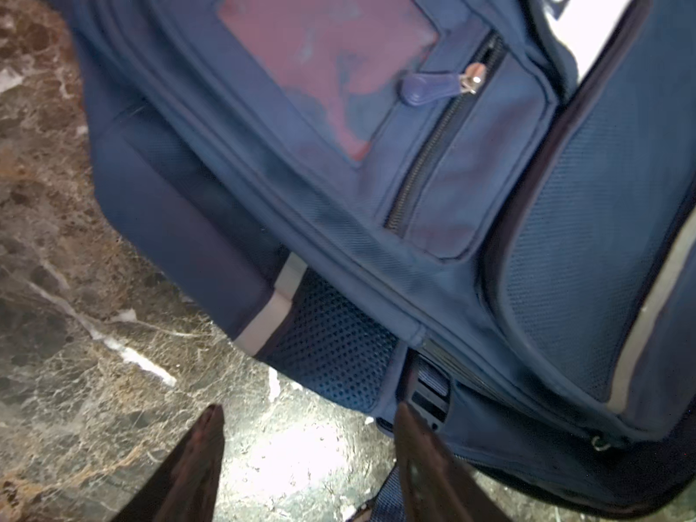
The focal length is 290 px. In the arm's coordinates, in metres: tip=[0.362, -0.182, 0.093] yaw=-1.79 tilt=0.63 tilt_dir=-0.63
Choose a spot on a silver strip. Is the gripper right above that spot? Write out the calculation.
Silver strip: pixel (638, 341)
Where the gripper would land: (289, 389)
Gap right in the picture ≈ 0.193 m
Gap up in the picture ≈ 0.010 m
Picture right, in the arm's axes = (cos(yaw), sin(yaw)) = (cos(-1.79), sin(-1.79)) = (-0.217, -0.976)
Picture up, in the arm's axes = (-sin(yaw), cos(yaw)) = (0.976, -0.217)
Move = gap right · picture right + gap up · picture up = 0.193 · (-0.217, -0.976) + 0.010 · (0.976, -0.217) = (-0.032, -0.191) m
Target = tip + move = (0.362, -0.182) + (-0.032, -0.191) = (0.330, -0.373) m
Length of the move = √((-0.032)² + (-0.191)²) = 0.194 m
Lined up (within 0.02 m)? 0.194 ≥ 0.02, so no
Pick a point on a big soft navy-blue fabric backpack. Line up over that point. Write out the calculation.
Big soft navy-blue fabric backpack: pixel (443, 223)
Where the gripper would land: (289, 389)
Gap right in the picture ≈ 0.068 m
Gap up in the picture ≈ 0.066 m
Picture right, in the arm's axes = (cos(yaw), sin(yaw)) = (cos(-1.79), sin(-1.79)) = (-0.217, -0.976)
Picture up, in the arm's axes = (-sin(yaw), cos(yaw)) = (0.976, -0.217)
Move = gap right · picture right + gap up · picture up = 0.068 · (-0.217, -0.976) + 0.066 · (0.976, -0.217) = (0.050, -0.081) m
Target = tip + move = (0.362, -0.182) + (0.050, -0.081) = (0.412, -0.263) m
Length of the move = √(0.050² + (-0.081)²) = 0.095 m
Lined up before the move (within 0.02 m)? 0.095 ≥ 0.02, so no
